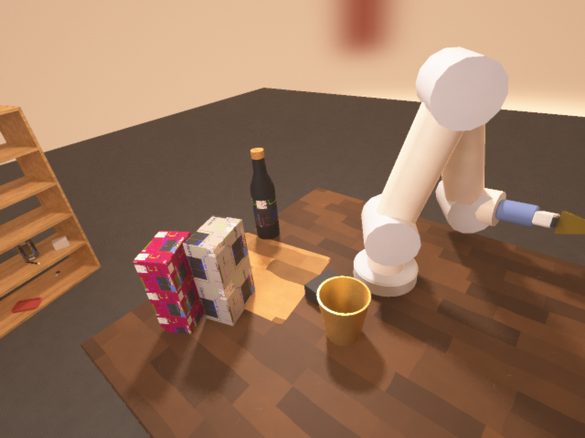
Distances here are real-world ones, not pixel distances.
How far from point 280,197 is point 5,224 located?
167.8cm

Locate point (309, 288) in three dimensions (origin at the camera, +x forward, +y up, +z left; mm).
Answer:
(646, -137, -33)

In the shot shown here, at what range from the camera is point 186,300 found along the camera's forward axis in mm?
585

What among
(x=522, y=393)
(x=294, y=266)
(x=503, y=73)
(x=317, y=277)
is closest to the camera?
(x=503, y=73)

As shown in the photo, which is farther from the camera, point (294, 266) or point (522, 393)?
point (294, 266)

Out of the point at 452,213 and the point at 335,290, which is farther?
the point at 452,213

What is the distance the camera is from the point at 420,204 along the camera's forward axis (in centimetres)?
56.9

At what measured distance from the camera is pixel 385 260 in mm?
615

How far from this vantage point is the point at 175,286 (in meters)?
0.55

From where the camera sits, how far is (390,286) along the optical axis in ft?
2.08

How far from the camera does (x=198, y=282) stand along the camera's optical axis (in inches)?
23.09

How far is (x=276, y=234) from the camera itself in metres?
0.85

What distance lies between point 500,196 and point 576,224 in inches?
5.13

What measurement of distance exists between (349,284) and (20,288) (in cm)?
213.1

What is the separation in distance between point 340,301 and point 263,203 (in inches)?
12.24

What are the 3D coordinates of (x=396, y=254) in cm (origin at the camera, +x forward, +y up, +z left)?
(60.4, -6.4, -19.0)

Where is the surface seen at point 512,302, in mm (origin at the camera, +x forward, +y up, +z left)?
(618, -157, -412)

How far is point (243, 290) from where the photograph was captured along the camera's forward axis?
639mm

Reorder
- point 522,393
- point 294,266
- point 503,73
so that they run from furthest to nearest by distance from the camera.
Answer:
point 294,266
point 522,393
point 503,73

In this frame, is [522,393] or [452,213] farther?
[452,213]

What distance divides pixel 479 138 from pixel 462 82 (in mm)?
135

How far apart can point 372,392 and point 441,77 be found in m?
0.46

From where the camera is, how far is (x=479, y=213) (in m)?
0.69
